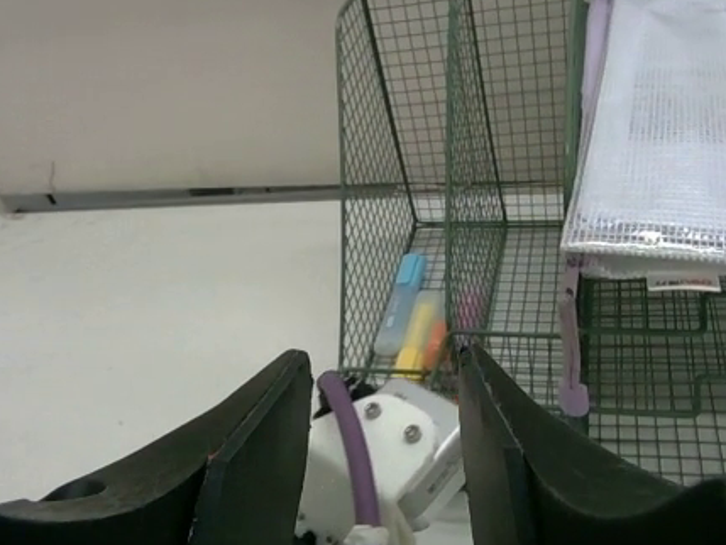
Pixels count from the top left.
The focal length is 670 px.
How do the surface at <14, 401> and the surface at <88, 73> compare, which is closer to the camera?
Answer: the surface at <14, 401>
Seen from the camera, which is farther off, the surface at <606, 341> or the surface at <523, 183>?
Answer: the surface at <523, 183>
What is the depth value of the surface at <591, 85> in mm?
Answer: 362 mm
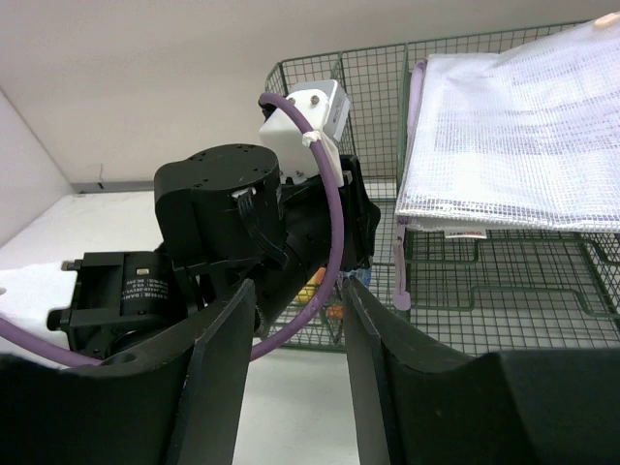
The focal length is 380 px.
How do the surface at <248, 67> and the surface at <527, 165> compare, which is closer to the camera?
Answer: the surface at <527, 165>
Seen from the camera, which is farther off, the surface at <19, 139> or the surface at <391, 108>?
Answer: the surface at <19, 139>
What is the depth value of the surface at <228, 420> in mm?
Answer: 98 mm
